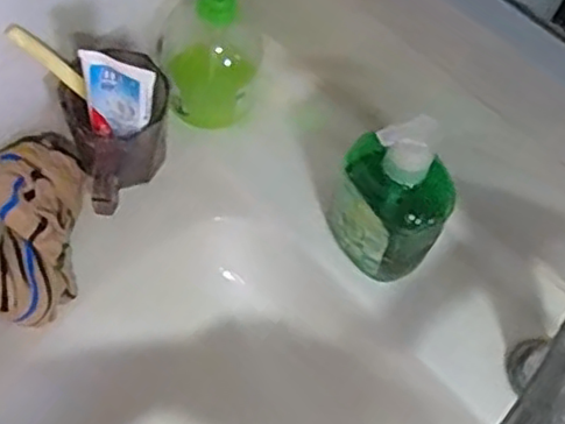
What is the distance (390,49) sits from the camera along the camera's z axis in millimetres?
603

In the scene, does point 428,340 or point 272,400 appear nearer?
point 428,340

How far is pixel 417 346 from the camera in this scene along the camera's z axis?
588 mm

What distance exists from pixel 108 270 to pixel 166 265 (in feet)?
0.153

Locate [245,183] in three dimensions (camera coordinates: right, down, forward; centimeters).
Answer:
(-3.3, -2.5, 64.0)

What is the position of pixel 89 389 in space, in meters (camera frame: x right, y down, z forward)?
(-0.153, 0.139, 0.593)

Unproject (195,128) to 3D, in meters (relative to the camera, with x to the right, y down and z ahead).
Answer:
(-0.077, -0.073, 0.639)

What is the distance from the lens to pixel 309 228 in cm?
63.8

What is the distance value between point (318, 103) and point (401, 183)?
16.6 centimetres

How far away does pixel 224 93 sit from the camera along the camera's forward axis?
2.074 feet

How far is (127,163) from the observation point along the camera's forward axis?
1.959 feet

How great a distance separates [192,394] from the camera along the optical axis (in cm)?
63.2

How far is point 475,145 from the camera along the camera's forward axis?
59.3cm

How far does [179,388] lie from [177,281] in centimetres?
8.9

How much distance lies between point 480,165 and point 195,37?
26.1 cm

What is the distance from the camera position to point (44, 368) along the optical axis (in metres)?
0.571

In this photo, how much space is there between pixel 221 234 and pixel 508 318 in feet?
0.783

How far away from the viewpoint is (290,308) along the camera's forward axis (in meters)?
0.647

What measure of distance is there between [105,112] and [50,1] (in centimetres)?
8.5
